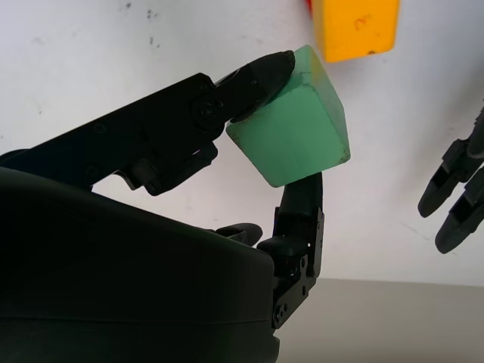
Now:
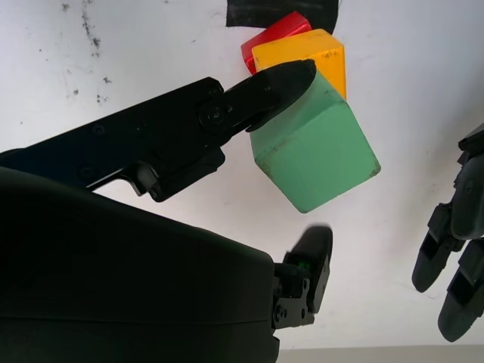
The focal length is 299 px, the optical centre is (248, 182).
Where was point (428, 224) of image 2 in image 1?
[442, 157]
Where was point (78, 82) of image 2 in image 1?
out of view
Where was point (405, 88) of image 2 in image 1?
[446, 25]
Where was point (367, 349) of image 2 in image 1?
[359, 280]
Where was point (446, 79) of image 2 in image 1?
out of view
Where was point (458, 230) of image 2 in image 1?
[475, 149]
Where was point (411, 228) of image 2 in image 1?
[422, 169]
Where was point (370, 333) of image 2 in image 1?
[364, 266]
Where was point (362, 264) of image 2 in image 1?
[370, 199]
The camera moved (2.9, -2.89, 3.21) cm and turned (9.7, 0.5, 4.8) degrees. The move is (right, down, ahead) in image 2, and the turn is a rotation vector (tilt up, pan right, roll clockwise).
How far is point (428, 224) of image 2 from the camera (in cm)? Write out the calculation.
Match in image 1: (442, 157)
Lens distortion: small
Corrected for the turn = (442, 157) rotated by (-9.7, -0.5, -4.8) degrees = (437, 192)
Parallax in y = 192 - 224 = -32 px
Pixels from centre = 192 - 182 = 10 px
Depth = (focal length * move down - pixels from centre * move ahead) / parallax = (299 * (-2.89) - 10 * 3.21) / (-32) = (-864.11 - 32.1) / (-32) = -896.21 / (-32) = 28.0 cm
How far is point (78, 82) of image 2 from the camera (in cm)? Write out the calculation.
Match in image 1: out of view, so can't triangulate
Estimated depth ~ 25.0 cm
